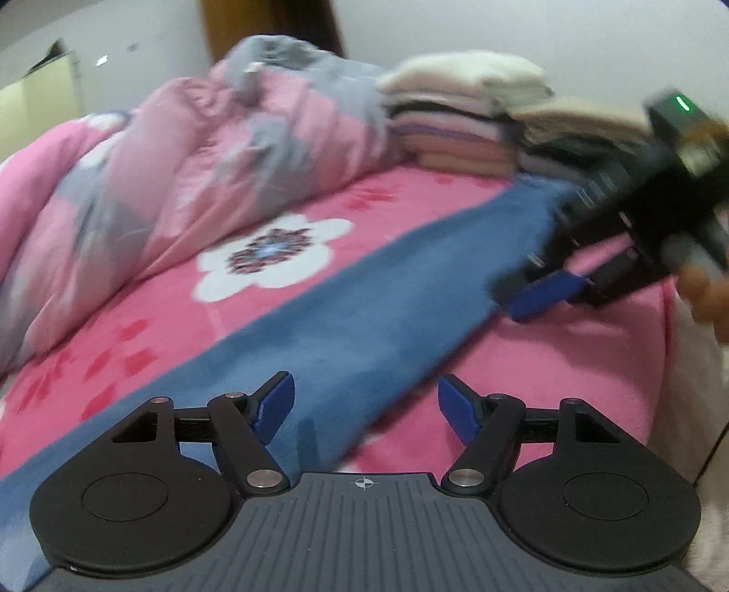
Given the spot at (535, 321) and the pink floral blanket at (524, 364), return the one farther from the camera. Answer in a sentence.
I'd go with the spot at (535, 321).

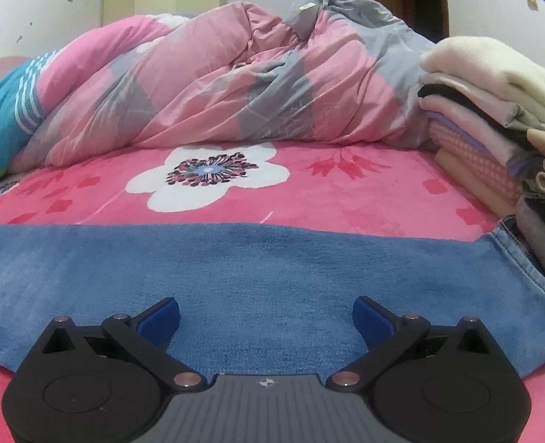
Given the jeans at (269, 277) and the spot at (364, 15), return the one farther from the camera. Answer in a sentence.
I'd go with the spot at (364, 15).

